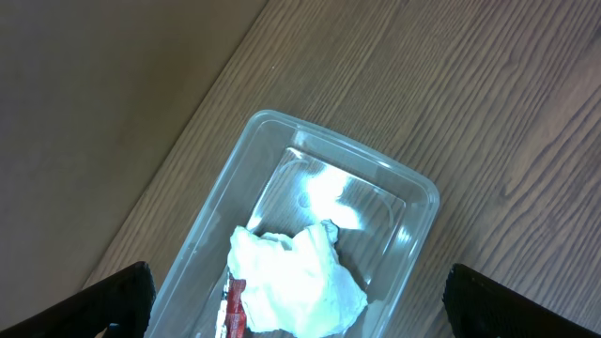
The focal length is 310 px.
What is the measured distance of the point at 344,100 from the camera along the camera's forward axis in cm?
38.0

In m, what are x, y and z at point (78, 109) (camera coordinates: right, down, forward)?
(-0.208, -0.055, 0.286)

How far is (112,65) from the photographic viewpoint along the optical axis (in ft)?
0.966

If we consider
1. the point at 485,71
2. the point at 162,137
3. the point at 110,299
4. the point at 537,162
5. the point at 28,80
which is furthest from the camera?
the point at 162,137

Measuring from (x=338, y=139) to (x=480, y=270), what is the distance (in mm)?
209

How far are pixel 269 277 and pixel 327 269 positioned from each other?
6.4cm

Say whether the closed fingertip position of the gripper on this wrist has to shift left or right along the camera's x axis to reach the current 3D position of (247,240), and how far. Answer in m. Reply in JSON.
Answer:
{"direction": "left", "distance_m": 0.053}

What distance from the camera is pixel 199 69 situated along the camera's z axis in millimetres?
395

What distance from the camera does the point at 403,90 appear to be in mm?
367

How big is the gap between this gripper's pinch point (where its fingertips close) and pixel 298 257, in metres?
0.235

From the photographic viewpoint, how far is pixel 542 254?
308mm

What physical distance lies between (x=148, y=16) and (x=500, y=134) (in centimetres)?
39.2

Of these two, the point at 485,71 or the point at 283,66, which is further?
the point at 283,66

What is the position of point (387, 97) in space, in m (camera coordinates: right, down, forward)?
(0.109, -0.086, 0.369)

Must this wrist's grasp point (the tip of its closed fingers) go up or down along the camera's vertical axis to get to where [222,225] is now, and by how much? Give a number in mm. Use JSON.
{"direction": "down", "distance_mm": 27}

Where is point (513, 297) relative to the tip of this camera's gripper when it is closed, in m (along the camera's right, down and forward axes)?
(0.050, -0.005, -0.025)

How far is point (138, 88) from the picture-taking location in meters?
0.332

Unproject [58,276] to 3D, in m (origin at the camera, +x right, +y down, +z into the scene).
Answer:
(-0.292, 0.133, 0.368)

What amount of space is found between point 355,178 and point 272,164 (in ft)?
0.330

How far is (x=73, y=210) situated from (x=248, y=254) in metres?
0.204

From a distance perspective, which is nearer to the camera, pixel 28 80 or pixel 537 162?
pixel 28 80

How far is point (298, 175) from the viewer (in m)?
0.375

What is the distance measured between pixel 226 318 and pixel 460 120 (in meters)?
0.344

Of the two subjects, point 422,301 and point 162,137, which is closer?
point 422,301

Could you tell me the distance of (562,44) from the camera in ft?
1.115

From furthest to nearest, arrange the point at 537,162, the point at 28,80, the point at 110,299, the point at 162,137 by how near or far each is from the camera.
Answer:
the point at 162,137, the point at 537,162, the point at 28,80, the point at 110,299

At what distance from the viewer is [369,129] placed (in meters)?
0.367
